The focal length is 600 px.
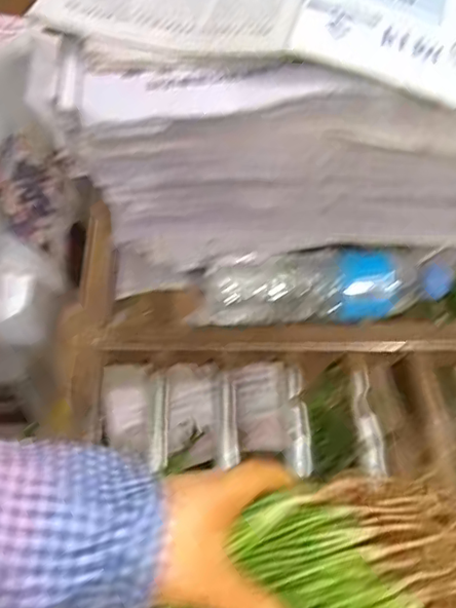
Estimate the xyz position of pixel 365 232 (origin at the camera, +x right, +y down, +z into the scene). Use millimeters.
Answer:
(133, -71, 581)

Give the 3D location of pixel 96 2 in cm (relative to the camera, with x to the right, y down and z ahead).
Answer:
(-10.5, -24.0, 45.0)

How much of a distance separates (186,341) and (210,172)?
16.4 centimetres

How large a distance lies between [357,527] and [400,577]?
0.039m

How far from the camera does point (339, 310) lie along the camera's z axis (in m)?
0.549

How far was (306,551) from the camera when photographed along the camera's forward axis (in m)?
0.417

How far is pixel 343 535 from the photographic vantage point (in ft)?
1.395

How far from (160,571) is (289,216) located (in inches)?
12.51

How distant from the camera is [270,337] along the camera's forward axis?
0.557m

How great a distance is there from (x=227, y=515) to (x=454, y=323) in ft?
0.990

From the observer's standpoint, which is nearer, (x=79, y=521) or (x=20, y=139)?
(x=79, y=521)

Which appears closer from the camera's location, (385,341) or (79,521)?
(79,521)

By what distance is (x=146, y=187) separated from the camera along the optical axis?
0.486 metres

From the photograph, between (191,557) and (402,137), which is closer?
(191,557)

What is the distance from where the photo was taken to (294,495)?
443mm

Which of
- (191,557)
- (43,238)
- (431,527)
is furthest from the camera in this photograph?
(43,238)

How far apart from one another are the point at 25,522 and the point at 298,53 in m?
0.338

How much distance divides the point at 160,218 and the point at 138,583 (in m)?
0.305

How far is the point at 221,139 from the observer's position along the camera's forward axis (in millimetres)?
429

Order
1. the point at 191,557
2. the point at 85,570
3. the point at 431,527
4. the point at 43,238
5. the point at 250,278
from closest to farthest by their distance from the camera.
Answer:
the point at 85,570
the point at 191,557
the point at 431,527
the point at 250,278
the point at 43,238

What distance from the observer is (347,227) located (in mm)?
574

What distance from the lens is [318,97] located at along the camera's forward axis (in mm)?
401

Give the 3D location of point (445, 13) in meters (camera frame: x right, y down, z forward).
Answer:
(0.169, -0.226, 0.448)
